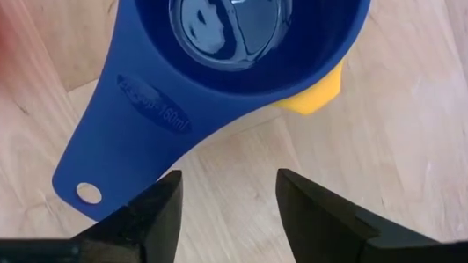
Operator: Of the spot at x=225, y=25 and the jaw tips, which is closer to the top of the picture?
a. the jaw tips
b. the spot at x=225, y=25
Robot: b.
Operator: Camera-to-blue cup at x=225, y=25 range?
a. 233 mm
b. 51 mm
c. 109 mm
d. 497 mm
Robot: c.
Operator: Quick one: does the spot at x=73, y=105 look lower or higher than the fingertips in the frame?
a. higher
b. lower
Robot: a.
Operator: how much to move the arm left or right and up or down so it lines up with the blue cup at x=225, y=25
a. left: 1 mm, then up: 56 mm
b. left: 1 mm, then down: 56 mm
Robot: a.
